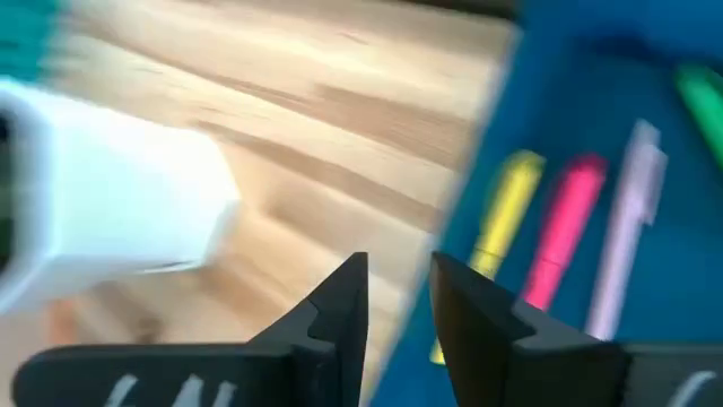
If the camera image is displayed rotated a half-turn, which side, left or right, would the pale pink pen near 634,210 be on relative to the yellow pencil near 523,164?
left
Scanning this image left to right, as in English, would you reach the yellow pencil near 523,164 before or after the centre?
after
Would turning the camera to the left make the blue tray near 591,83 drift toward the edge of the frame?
yes
